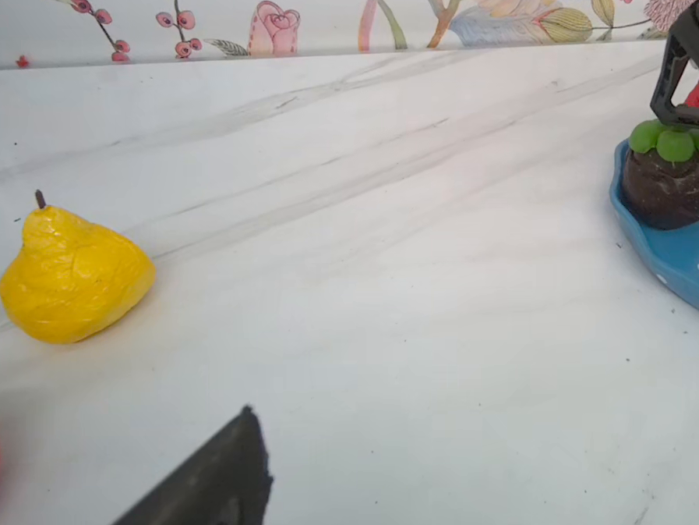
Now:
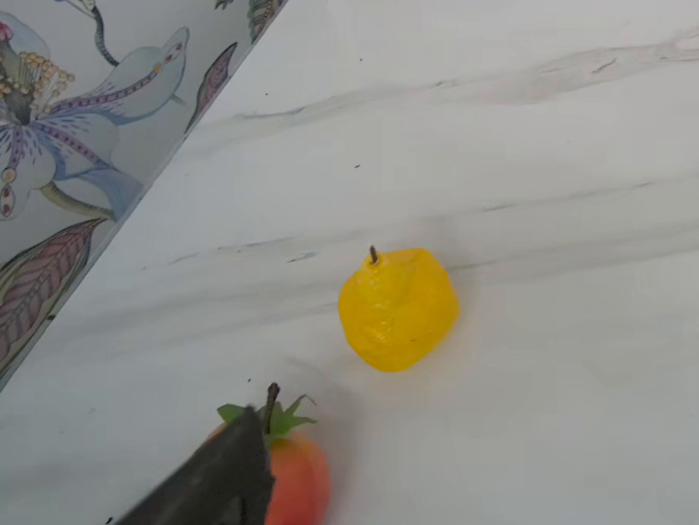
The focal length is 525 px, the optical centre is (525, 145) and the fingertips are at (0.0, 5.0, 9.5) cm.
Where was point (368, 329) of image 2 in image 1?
[41, 279]
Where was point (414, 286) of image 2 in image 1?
[96, 235]
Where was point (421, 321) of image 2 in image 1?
[109, 260]
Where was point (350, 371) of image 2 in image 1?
[23, 373]
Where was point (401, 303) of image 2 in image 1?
[81, 246]
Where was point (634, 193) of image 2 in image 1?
[324, 167]
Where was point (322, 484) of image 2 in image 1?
out of view
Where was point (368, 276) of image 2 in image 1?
[36, 223]
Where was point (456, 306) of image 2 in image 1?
[154, 280]
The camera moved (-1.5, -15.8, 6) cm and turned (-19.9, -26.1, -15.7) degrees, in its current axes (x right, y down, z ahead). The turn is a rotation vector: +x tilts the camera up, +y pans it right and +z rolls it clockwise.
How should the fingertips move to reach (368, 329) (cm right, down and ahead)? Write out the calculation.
Match in image 1: (41, 279)
Lens distortion: small
With the camera's turn undone = (41, 279) rotated by (19.9, 26.1, 15.7) degrees = (374, 7)
Shift in y = 7 - 329 = -322 px
Pixels from centre = 7 - 145 = -138 px
Depth = (focal length × move down - pixels from centre × move ahead) / shift = (525 × (-15.8) - (-138) × 6) / (-322) = (-8295 - (-828)) / (-322) = -7467 / (-322) = 23.2 cm
Right of the camera ≈ -6.9 cm
Down from the camera ≈ 7.6 cm
Offset = (right, down, depth) - fingertips = (-6.9, 7.6, 23.2) - (0.0, 5.0, 9.5) = (-6.9, 2.6, 13.7) cm
Between the fingers? no
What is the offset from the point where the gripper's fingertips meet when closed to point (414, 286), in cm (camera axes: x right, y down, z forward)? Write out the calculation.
Match in image 1: (96, 235)
Lens distortion: small
With the camera's turn undone = (96, 235) rotated by (19.9, 26.1, 15.7) degrees = (411, -19)
Shift in y = -19 - 286 = -305 px
Pixels from centre = -19 - 145 = -164 px
Depth = (focal length × move down - pixels from centre × move ahead) / shift = (525 × (-15.8) - (-164) × 6) / (-305) = (-8295 - (-984)) / (-305) = -7311 / (-305) = 24.0 cm
Right of the camera ≈ -5.1 cm
Down from the camera ≈ 6.0 cm
Offset = (right, down, depth) - fingertips = (-5.1, 6.0, 24.0) - (0.0, 5.0, 9.5) = (-5.1, 1.0, 14.5) cm
Between the fingers? no
